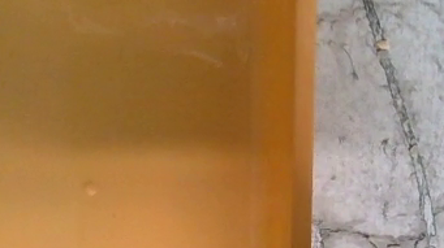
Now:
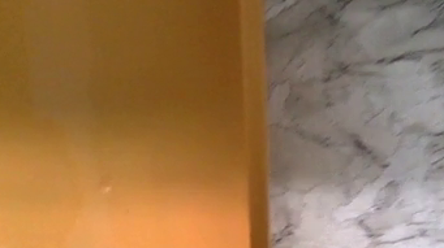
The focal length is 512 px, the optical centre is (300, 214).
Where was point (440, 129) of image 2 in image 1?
out of view
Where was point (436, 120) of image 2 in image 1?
out of view
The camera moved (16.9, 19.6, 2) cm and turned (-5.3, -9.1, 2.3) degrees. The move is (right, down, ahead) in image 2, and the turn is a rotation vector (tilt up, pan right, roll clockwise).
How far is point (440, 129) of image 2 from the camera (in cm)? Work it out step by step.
Same point in image 1: out of view, so can't triangulate
Depth by eye ≈ 20.0 cm
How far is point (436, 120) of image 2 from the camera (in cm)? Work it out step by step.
Same point in image 1: out of view, so can't triangulate
Depth by eye ≈ 20.0 cm
